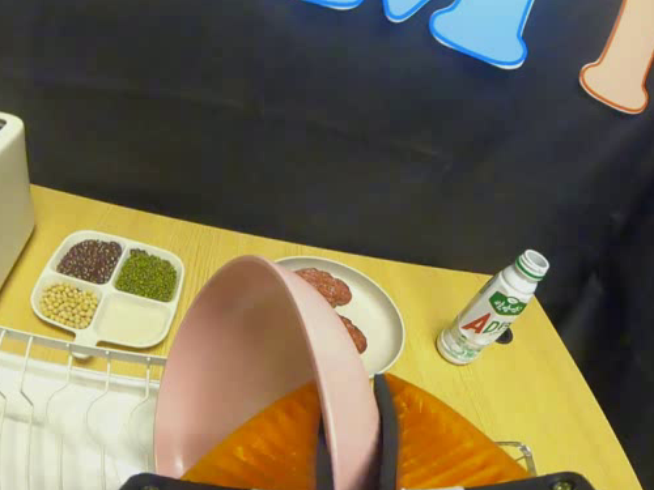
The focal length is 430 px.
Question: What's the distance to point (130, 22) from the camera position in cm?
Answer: ~41.0 cm

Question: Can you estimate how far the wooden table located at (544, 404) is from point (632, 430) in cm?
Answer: ~40.7 cm

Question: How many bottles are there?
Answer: Just one.

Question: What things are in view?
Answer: A pink bowl held by an orange gripper, a divided tray of beans, a plate with reddish-brown patties, a white and green bottle, a white wire rack and part of a white appliance on a wooden table.

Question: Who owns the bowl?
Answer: The photo can't tell.

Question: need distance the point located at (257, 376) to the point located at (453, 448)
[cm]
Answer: ~15.1 cm

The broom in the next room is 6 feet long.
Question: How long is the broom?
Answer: 6 feet.

